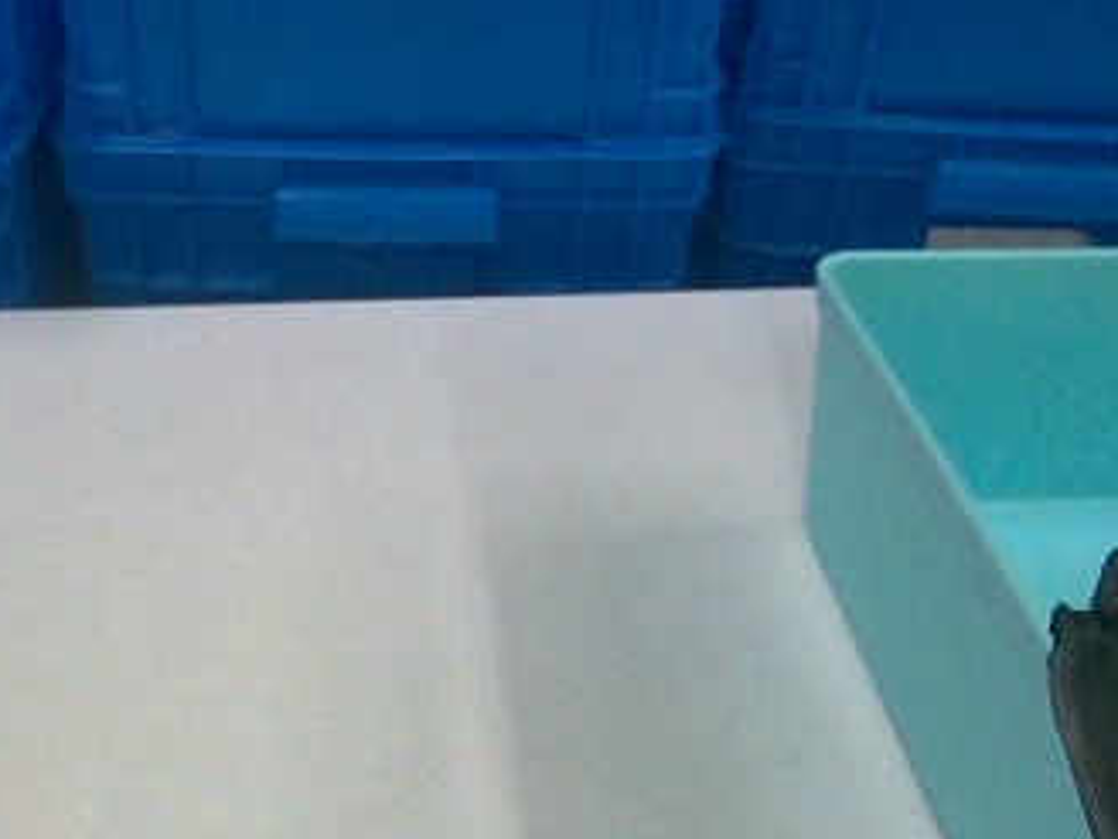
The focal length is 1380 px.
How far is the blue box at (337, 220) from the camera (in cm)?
65.8
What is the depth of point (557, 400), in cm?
54.9
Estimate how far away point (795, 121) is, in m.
0.669
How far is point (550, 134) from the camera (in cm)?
63.6
